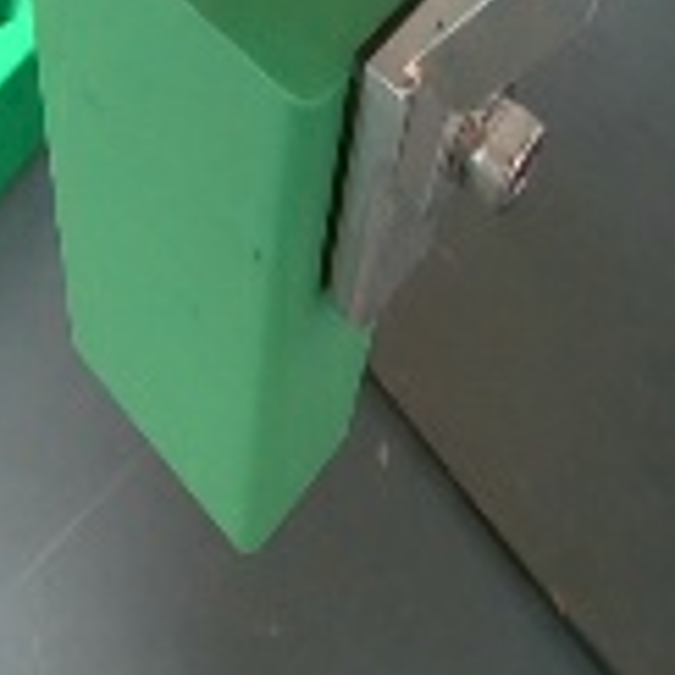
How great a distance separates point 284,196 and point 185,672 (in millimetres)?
240

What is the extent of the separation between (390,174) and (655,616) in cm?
27.0

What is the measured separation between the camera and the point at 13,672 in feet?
1.02

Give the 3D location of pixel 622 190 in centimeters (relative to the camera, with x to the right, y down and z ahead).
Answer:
(10.3, -4.1, 33.8)

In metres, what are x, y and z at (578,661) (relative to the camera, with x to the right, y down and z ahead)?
(0.090, 0.093, 0.358)

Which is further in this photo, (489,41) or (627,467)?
(627,467)

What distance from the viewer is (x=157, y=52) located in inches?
4.69

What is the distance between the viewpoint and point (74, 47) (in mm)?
134

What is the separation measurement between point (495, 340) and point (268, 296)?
0.24m

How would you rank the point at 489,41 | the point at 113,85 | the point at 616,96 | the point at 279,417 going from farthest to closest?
1. the point at 616,96
2. the point at 279,417
3. the point at 113,85
4. the point at 489,41

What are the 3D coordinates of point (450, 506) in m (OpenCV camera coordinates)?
(0.045, 0.052, 0.373)

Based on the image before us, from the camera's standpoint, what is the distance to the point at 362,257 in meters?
0.12

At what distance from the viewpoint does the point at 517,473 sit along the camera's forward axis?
360mm

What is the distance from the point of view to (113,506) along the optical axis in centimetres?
34.4

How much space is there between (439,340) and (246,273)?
24.4 centimetres

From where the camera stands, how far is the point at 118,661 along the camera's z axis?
32.1cm

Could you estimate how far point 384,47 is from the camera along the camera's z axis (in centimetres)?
10.7

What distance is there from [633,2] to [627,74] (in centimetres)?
2.0

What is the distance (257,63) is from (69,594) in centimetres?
25.9

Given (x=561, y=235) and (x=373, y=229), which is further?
(x=561, y=235)

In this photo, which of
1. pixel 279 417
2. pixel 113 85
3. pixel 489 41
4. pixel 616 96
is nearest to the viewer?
pixel 489 41

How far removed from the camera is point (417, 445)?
0.38 meters

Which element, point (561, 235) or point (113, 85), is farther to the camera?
point (561, 235)
